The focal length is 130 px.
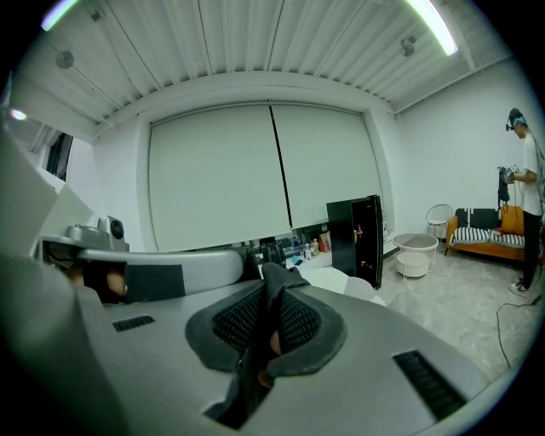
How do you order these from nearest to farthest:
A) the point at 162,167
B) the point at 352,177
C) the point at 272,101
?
the point at 162,167 < the point at 272,101 < the point at 352,177

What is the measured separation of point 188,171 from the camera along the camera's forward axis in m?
1.334

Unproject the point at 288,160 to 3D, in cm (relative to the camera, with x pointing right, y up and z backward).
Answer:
(22.0, 67.0, -152.6)

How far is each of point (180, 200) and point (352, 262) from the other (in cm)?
194.5

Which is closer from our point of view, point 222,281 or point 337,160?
point 222,281

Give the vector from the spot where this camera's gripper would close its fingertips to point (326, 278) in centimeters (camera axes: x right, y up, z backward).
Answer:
(47.3, -48.6, -85.2)

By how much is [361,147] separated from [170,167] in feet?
9.159

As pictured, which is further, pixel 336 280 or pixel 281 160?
pixel 281 160

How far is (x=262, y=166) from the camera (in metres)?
1.480

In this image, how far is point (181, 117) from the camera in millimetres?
1283

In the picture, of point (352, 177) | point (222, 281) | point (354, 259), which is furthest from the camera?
point (352, 177)

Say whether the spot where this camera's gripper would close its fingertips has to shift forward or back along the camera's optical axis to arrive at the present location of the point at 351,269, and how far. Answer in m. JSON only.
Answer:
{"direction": "forward", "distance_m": 0.968}

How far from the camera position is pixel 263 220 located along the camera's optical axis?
1.492m

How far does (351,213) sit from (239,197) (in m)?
1.155

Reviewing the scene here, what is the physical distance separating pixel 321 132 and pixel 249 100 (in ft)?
3.587

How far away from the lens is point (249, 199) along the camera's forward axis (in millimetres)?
1460

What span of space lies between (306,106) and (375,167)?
1.498 m

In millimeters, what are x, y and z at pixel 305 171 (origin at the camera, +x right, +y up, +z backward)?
(441, 543, -1562)

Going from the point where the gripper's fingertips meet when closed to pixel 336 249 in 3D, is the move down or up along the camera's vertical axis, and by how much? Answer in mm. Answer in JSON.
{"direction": "down", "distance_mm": 334}

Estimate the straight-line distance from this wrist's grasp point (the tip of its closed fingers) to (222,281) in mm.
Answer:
36

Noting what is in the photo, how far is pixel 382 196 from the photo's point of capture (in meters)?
1.774

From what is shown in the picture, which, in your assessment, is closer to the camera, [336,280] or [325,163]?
[336,280]

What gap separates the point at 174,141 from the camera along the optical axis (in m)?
1.287

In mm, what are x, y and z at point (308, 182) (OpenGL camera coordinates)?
(483, 401, -1571)

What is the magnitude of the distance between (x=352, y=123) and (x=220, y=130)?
2.087 m

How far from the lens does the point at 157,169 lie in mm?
1260

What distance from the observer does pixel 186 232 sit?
1342 mm
